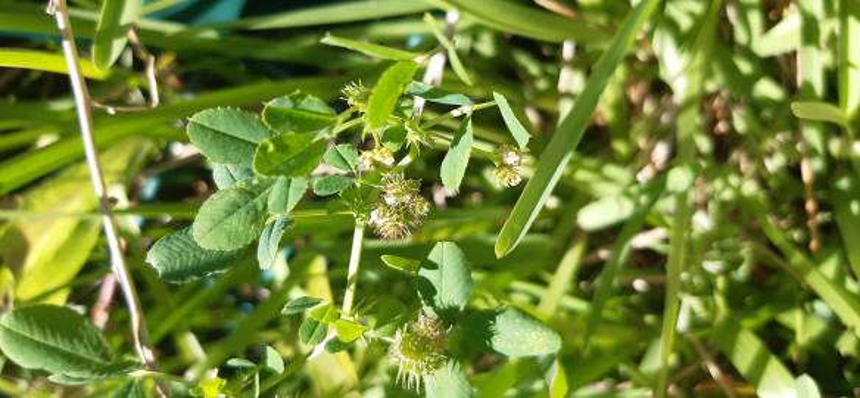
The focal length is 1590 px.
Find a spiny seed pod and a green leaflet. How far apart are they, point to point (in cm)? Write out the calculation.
Spiny seed pod: at (418, 351), depth ≈ 24.7 cm
Green leaflet: at (370, 49), depth ≈ 27.2 cm
Offset across the image ≈ 5.0 cm
Depth offset = 27.2 − 24.7 = 2.5 cm
Total distance = √(offset across the image² + depth offset²) = √(5.0² + 2.5²) = 5.6 cm
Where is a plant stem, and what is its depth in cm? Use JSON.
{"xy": [354, 267], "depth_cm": 25.6}
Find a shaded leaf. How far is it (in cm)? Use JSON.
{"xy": [187, 257], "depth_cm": 25.4}
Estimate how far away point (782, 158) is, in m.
0.352
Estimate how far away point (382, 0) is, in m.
0.345
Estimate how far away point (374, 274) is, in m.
0.360
